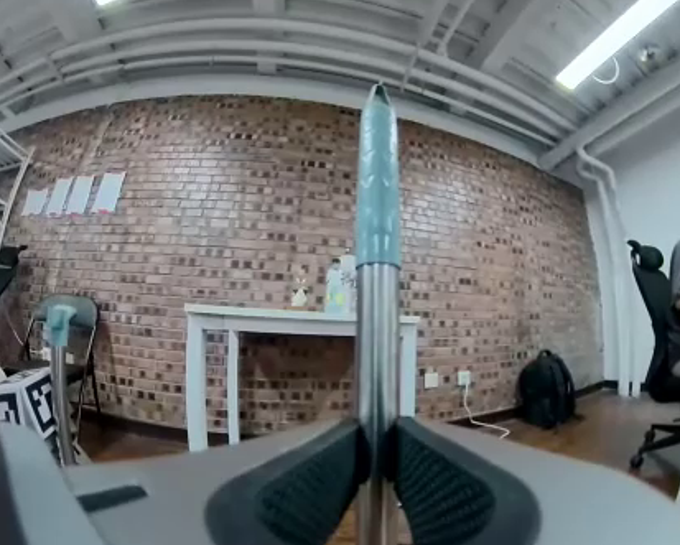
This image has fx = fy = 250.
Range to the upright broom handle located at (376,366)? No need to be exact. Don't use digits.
ten centimetres
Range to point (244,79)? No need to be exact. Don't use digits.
one hundred seventy-two centimetres
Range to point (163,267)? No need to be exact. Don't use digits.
one hundred thirty-four centimetres
